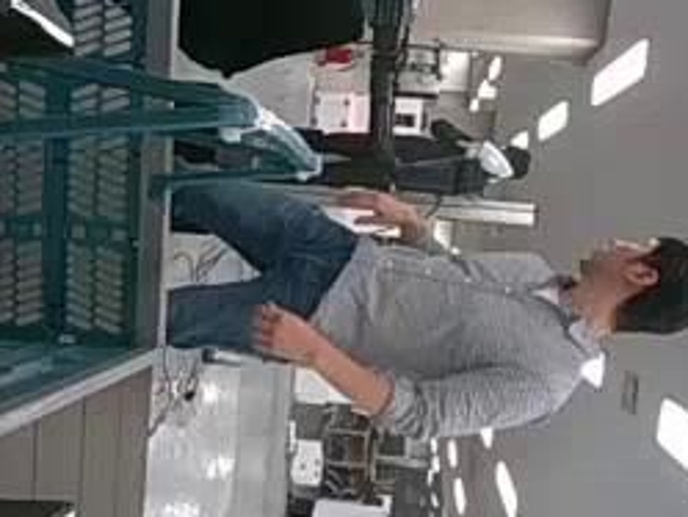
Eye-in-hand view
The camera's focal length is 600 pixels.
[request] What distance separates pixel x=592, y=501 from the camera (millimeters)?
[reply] 4272 mm.
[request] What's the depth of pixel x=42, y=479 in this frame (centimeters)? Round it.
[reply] 58 cm.
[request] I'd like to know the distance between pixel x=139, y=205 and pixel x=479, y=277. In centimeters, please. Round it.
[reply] 106 cm.
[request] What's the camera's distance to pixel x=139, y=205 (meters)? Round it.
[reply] 0.44 m.
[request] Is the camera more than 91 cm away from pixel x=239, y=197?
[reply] Yep.
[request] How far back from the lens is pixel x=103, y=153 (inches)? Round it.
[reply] 17 in.
